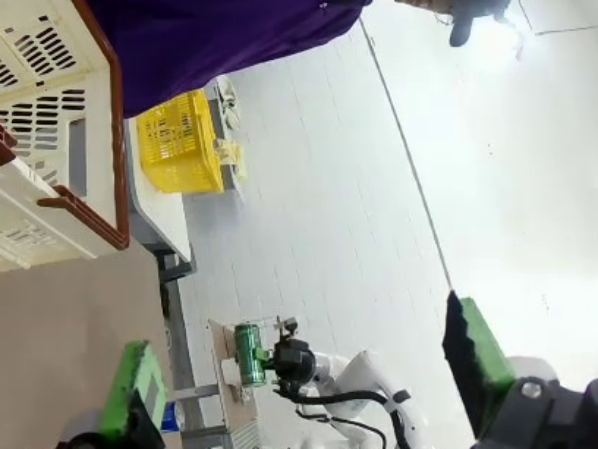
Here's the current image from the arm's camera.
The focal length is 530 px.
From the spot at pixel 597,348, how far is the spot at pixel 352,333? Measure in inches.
~85.3 inches.
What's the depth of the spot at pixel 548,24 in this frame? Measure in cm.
~479.8 centimeters.
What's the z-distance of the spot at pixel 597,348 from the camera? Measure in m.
~4.028 meters.
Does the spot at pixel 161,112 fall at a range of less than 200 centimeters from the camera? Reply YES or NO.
YES.
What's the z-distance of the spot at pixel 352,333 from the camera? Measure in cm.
~442.7 centimeters.
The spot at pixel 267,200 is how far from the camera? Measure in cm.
~482.0 centimeters.
